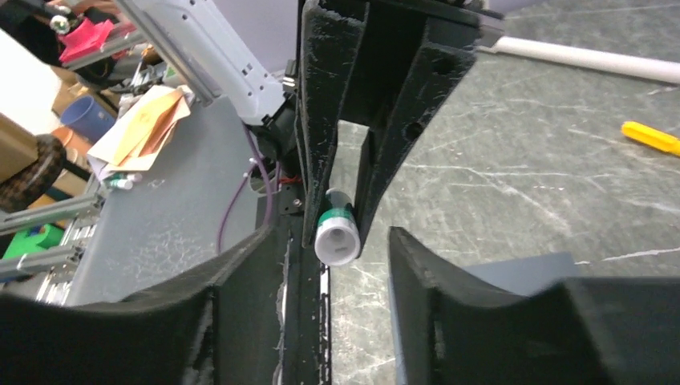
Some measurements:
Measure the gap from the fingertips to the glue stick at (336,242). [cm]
0.4cm
